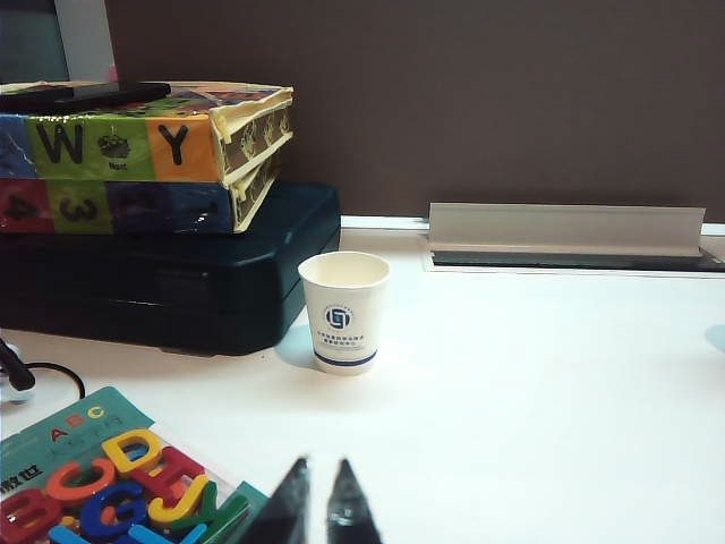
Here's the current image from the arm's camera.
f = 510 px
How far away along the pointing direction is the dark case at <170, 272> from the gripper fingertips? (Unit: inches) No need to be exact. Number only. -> 12
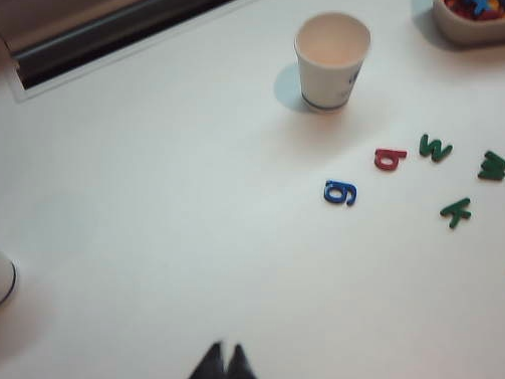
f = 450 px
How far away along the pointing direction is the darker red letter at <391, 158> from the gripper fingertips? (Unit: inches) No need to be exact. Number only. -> 14
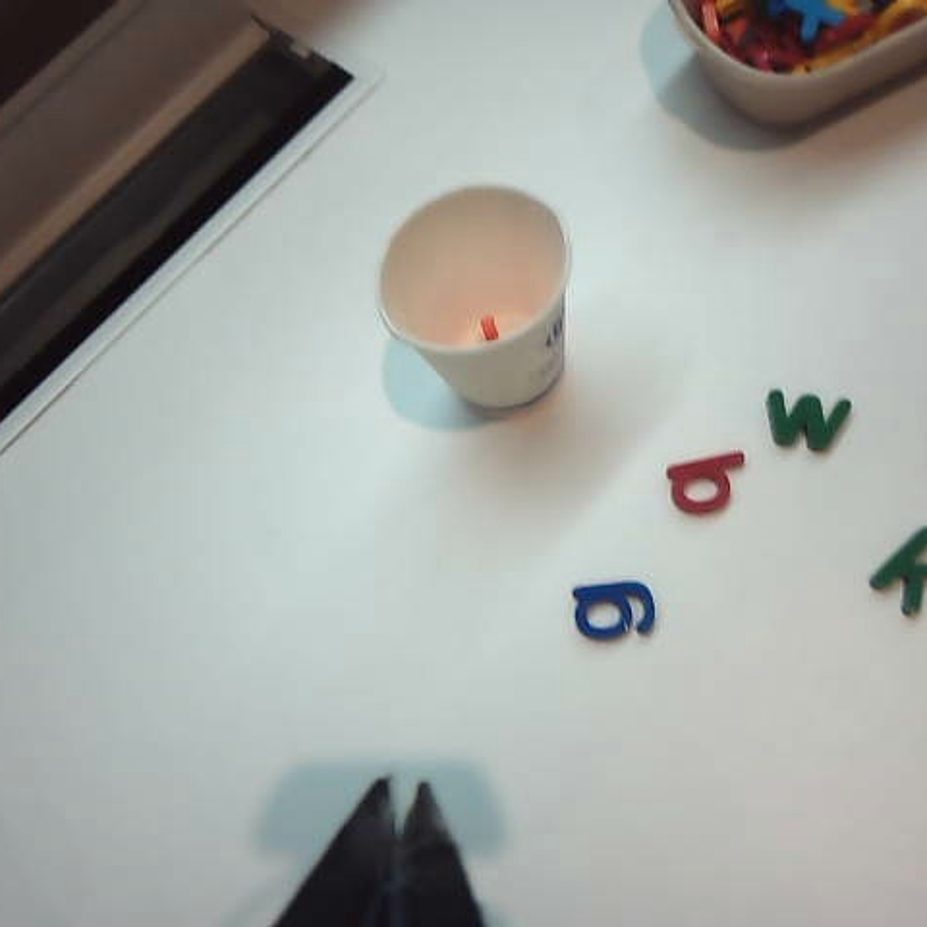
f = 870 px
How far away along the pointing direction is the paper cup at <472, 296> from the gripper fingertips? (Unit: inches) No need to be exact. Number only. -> 12
